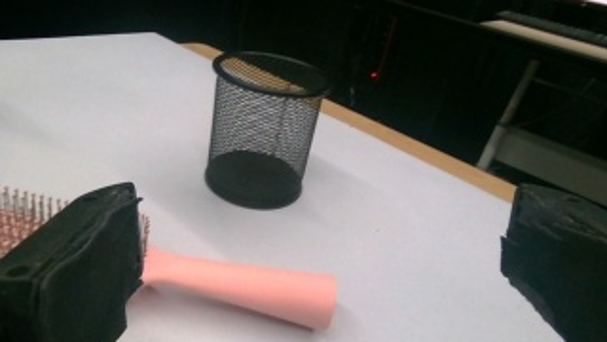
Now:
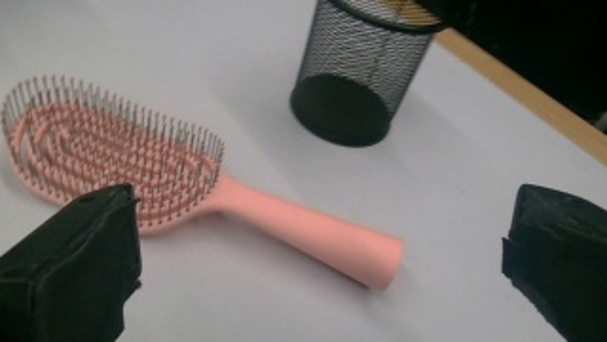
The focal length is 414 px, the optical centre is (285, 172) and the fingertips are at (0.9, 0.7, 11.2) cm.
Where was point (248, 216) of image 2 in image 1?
[184, 283]
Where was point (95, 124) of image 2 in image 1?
[7, 224]
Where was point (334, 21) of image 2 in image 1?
[234, 99]
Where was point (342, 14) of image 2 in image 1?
[240, 90]
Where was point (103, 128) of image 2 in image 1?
[15, 226]
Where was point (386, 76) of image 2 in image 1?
[288, 143]
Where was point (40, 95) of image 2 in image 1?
out of view
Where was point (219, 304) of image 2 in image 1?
out of view
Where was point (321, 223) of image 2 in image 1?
[255, 275]
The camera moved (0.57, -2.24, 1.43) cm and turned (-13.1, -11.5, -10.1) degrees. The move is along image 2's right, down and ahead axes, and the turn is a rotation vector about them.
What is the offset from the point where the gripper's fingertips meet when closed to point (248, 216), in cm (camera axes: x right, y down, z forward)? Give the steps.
In image 1: (184, 283)
Lens distortion: small
Without the rotation = (184, 283) rotated by (13.1, 11.5, 10.1) degrees = (262, 173)
Shift in y = 173 - 216 = -43 px
Pixels from centre = 173 - 172 = 1 px
Depth = (focal length × move down - pixels from centre × move ahead) / shift = (414 × (-2.24) - 1 × 1.43) / (-43) = (-927.36 - 1.43) / (-43) = -928.79 / (-43) = 21.6 cm
Right of the camera = (x - centre x) × depth / focal length = (248 - 285) × 21.6 / 414 = -1.9 cm
Down from the camera = (y - centre y) × depth / focal length = (216 - 172) × 21.6 / 414 = 2.3 cm
Offset = (right, down, depth) - fingertips = (-1.9, 2.3, 21.6) - (0.9, 0.7, 11.2) = (-2.8, 1.6, 10.4) cm
Would closing now pinch that exact spot? no
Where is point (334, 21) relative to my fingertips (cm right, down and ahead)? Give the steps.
In image 1: (234, 99)
Lens distortion: small
Without the rotation = (234, 99) rotated by (13.1, 11.5, 10.1) degrees = (340, -5)
Shift in y = -5 - 21 = -26 px
Pixels from centre = -5 - 172 = -177 px
Depth = (focal length × move down - pixels from centre × move ahead) / shift = (414 × (-2.24) - (-177) × 1.43) / (-26) = (-927.36 - (-253.11)) / (-26) = -674.25 / (-26) = 25.9 cm
Right of the camera = (x - centre x) × depth / focal length = (334 - 285) × 25.9 / 414 = 3.1 cm
Down from the camera = (y - centre y) × depth / focal length = (21 - 172) × 25.9 / 414 = -9.4 cm
Offset = (right, down, depth) - fingertips = (3.1, -9.4, 25.9) - (0.9, 0.7, 11.2) = (2.2, -10.1, 14.7) cm
Would closing now pinch that exact spot? no
